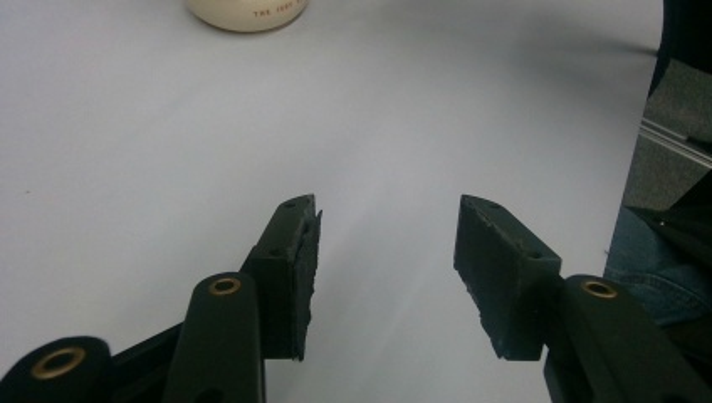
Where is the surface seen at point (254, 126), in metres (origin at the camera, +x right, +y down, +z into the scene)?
(-0.068, -0.050, 0.243)

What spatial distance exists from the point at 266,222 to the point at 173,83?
0.131 meters

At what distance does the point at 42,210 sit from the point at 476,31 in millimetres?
341

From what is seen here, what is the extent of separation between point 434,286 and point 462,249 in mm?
111

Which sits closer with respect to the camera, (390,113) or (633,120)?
(390,113)

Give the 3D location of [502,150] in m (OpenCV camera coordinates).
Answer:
(0.103, -0.036, 0.256)

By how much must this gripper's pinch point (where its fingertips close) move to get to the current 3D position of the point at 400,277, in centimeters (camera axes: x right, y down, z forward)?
(1.5, 3.5, 8.9)

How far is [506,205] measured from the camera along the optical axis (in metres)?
0.232

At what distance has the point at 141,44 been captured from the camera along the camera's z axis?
27.1 centimetres

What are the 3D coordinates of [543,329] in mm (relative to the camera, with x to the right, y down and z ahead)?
(38, 26, 73)

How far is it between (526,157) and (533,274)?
0.682 ft

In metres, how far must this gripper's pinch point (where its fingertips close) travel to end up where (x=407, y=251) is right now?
0.102

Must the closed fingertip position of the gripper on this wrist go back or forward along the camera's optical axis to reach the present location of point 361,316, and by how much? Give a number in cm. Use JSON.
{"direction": "forward", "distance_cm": 7.7}

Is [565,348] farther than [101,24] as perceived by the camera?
No

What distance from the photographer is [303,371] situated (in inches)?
6.85

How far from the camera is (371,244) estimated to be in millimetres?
211

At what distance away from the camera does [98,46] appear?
0.871 ft

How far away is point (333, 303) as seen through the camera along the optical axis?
0.192 meters

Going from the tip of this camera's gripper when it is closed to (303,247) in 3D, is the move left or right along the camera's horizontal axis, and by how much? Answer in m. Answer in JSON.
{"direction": "left", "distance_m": 0.022}

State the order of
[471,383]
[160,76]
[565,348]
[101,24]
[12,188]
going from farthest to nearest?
[101,24]
[160,76]
[12,188]
[471,383]
[565,348]

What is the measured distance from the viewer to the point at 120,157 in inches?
8.74

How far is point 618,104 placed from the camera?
0.292 m

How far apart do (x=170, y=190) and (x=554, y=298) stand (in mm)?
208

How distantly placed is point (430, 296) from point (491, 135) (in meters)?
0.130

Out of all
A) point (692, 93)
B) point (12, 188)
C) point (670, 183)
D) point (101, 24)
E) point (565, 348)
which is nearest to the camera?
point (565, 348)

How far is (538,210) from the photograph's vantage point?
234 mm

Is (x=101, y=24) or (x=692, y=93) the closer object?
(x=101, y=24)
